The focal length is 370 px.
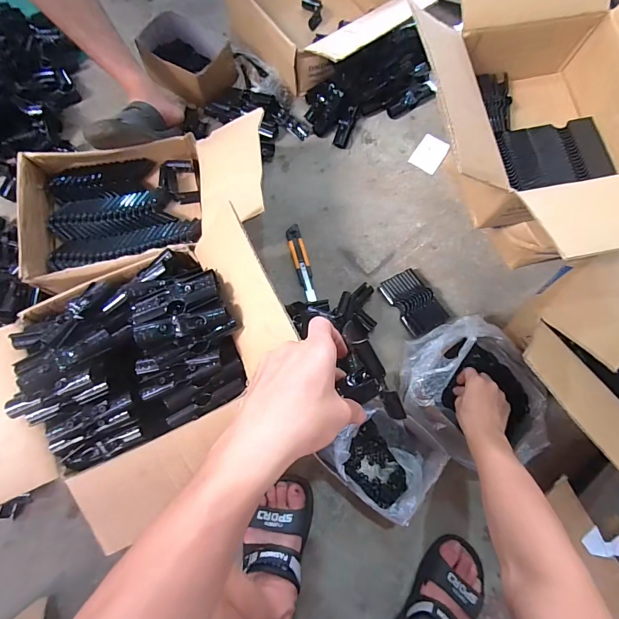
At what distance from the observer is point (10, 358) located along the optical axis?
573 mm

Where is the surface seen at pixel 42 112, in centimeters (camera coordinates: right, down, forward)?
(-61.0, -45.0, 83.6)

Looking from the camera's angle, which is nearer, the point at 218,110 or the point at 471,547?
the point at 471,547

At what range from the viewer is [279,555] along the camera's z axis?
57.8 cm

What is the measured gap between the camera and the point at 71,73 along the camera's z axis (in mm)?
910

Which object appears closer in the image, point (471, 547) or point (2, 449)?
point (2, 449)

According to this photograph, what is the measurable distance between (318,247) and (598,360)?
1.772 feet

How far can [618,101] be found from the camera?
65.2cm

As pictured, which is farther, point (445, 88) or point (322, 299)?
point (322, 299)

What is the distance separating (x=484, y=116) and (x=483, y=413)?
0.469 metres

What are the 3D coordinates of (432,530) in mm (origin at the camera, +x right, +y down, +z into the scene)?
(224, 402, 664)

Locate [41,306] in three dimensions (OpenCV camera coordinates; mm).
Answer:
(-462, -6, 629)

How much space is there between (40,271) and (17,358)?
180mm

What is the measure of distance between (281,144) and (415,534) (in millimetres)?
863

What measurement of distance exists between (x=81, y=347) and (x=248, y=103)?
0.664 meters

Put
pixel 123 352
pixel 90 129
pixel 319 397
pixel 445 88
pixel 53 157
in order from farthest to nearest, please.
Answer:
pixel 53 157
pixel 90 129
pixel 123 352
pixel 445 88
pixel 319 397

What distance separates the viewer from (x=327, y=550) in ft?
2.132

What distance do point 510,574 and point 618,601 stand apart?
0.429 metres

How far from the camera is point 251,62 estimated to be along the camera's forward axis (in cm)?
92.5

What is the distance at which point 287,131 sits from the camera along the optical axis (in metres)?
0.877

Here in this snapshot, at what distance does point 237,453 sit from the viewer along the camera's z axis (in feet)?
0.773

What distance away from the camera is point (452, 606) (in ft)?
1.885

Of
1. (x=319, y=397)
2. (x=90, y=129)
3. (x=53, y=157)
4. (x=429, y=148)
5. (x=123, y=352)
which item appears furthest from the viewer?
(x=429, y=148)
